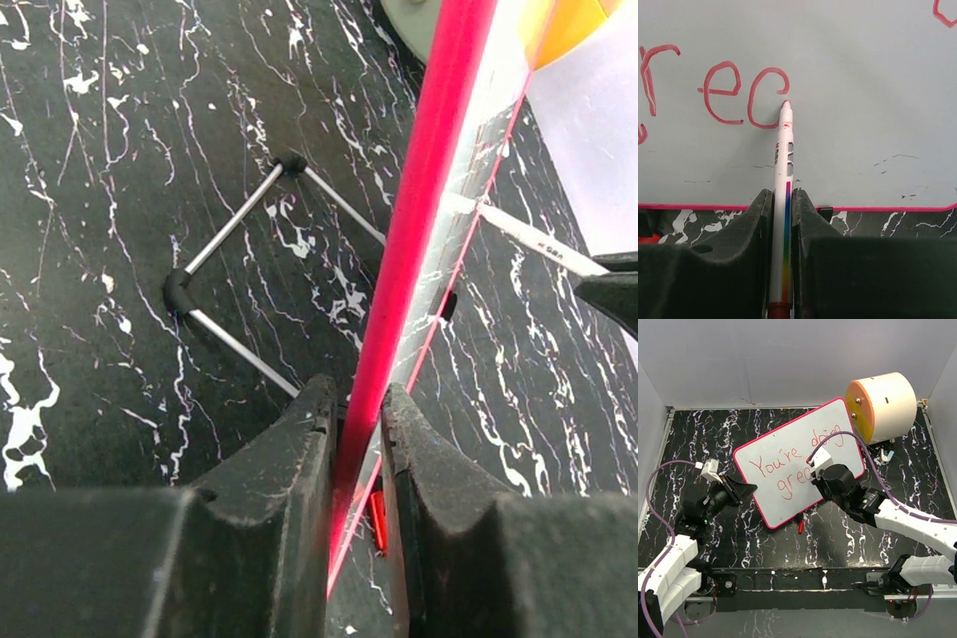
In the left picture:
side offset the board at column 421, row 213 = right: 0.011 m
